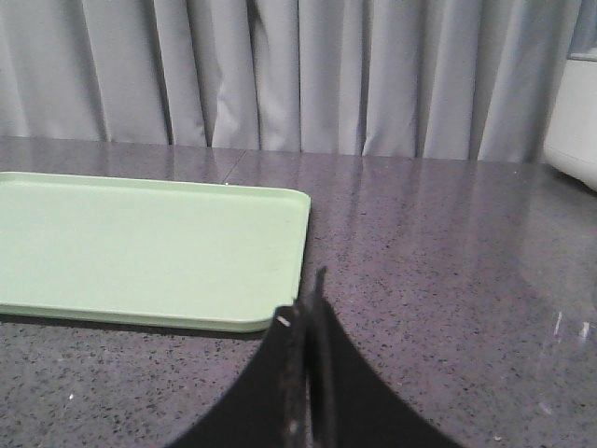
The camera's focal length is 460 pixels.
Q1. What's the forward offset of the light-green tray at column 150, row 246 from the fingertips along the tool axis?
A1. Around 25.8 cm to go.

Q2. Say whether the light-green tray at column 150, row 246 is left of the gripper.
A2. Yes

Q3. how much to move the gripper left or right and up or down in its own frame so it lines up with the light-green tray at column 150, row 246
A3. It's 12.8 cm to the left and 9.3 cm down.

